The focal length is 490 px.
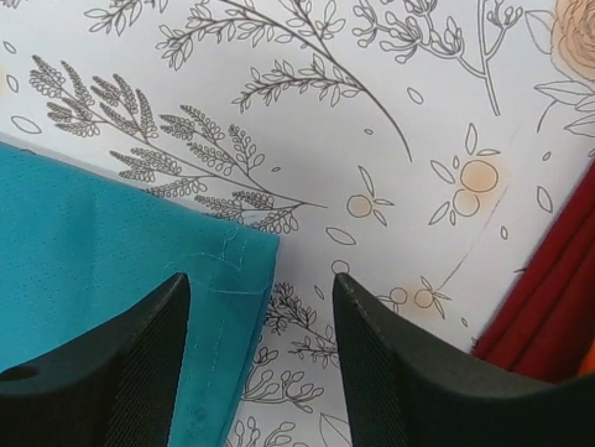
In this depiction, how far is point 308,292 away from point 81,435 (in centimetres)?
11.6

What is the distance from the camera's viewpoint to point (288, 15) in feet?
0.535

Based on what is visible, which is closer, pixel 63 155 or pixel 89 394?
pixel 89 394

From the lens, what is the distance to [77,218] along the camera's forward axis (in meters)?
0.165

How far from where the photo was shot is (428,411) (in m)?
0.063

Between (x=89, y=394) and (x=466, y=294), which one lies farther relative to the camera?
(x=466, y=294)

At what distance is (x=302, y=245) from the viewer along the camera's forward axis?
0.172m

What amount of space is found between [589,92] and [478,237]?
0.061m

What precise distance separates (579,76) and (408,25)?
60 mm

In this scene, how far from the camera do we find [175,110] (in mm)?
165

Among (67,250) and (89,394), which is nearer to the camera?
(89,394)

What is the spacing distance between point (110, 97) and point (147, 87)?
0.044 ft

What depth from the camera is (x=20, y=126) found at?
0.163m

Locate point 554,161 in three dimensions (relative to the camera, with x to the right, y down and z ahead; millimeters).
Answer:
(88, -21, 172)

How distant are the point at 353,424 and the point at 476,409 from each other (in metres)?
0.074

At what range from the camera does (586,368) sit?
0.144m

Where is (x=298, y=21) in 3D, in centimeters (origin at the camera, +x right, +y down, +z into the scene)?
(0.0, -6.8, 16.4)

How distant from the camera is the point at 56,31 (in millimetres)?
160

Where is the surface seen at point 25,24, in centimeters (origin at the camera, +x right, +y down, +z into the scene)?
(-9.4, -6.9, 16.0)

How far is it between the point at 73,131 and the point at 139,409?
0.366 ft

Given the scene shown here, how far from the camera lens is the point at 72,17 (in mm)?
160
